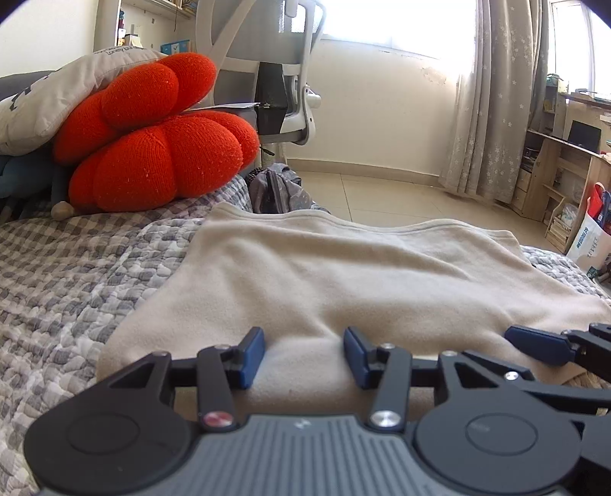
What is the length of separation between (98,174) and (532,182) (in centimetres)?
248.6

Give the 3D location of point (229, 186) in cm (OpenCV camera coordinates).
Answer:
(-14.5, -16.8, 55.0)

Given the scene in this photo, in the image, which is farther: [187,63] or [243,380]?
[187,63]

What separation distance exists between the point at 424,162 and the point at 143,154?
215.2cm

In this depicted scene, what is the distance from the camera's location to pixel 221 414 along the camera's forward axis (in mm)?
61

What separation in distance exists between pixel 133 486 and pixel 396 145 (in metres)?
2.28

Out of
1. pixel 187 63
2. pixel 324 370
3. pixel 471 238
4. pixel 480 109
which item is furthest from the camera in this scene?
pixel 480 109

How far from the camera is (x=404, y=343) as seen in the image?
146mm

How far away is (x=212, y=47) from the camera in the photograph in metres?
0.65

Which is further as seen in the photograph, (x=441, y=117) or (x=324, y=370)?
(x=441, y=117)

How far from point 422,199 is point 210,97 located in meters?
1.49

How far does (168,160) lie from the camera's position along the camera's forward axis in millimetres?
338

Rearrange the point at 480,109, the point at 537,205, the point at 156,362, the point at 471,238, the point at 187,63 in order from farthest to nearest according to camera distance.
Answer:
the point at 537,205
the point at 480,109
the point at 187,63
the point at 471,238
the point at 156,362

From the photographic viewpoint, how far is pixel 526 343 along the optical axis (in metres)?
0.13

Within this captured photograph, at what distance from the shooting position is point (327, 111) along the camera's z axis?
1868mm

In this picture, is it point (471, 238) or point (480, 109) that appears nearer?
point (471, 238)

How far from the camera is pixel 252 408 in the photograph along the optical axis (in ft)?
0.35

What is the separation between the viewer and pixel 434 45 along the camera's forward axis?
148.0 cm

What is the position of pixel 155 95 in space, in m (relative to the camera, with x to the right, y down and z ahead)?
(-0.218, -0.260, 0.328)

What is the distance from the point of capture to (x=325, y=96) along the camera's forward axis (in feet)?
5.93

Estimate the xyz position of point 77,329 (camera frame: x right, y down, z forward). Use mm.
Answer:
(-169, 46, 164)

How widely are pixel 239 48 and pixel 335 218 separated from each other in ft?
2.56

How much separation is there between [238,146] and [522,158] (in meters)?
2.32
